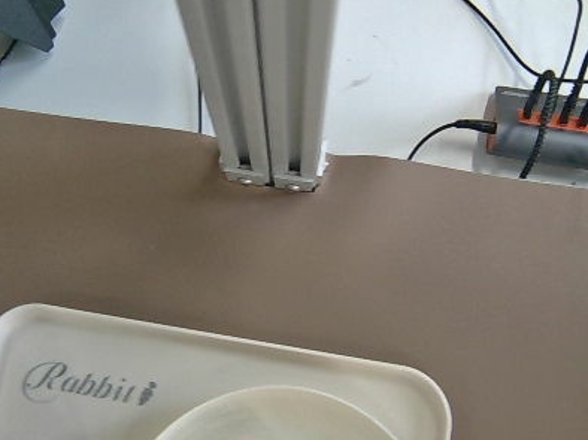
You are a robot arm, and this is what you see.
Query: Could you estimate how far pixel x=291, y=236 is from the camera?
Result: About 0.467 meters.
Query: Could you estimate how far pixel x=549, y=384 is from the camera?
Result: About 0.443 meters.
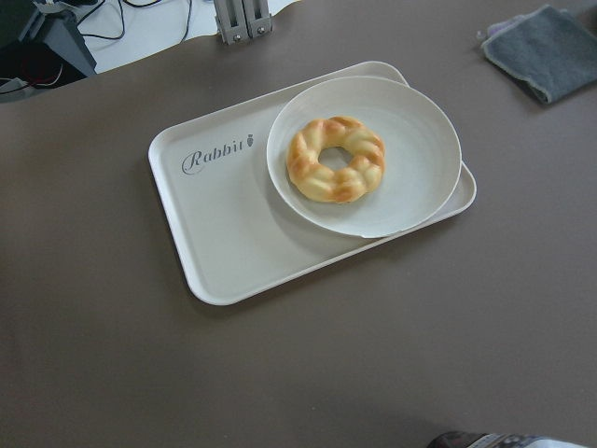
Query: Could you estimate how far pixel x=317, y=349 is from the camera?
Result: About 0.390 meters.
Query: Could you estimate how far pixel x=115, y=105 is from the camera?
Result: About 0.522 meters.
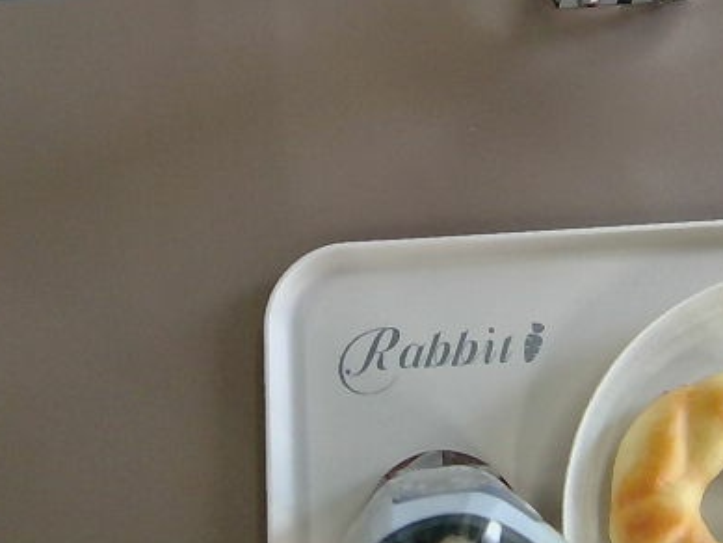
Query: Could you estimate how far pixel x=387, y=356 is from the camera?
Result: About 0.362 meters.
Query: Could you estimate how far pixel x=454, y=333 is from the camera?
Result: About 0.361 meters.
